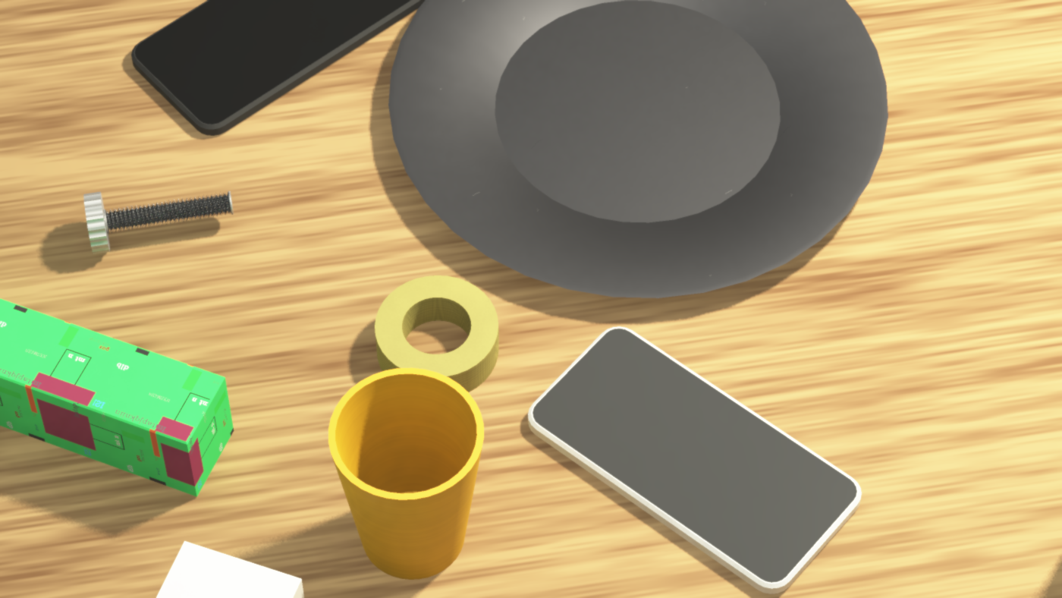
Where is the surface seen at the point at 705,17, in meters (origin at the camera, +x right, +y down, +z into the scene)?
(0.088, -0.142, 1.421)

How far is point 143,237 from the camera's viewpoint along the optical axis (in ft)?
4.42

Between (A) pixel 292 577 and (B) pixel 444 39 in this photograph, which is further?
(B) pixel 444 39

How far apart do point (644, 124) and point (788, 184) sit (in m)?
0.08

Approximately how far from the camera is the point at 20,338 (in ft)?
4.13

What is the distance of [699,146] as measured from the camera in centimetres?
137.3

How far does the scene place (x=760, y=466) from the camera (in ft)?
4.14

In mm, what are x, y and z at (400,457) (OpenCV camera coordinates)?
(-58, 70, 1241)

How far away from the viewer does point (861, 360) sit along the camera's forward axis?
1.30 meters

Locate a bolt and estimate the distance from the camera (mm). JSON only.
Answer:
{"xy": [146, 215], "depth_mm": 1333}

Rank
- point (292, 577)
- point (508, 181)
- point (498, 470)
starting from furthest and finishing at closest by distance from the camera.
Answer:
point (508, 181)
point (498, 470)
point (292, 577)

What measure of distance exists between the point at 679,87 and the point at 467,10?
0.12 metres

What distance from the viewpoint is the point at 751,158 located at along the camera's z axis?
136.9cm

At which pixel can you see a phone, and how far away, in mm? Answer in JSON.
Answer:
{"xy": [695, 459], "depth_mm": 1265}

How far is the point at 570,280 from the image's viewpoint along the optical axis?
131.4 centimetres

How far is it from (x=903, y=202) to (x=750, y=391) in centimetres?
13.5

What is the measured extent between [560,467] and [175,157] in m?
0.26

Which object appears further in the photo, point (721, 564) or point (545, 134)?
point (545, 134)

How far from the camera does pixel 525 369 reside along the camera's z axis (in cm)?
130.3
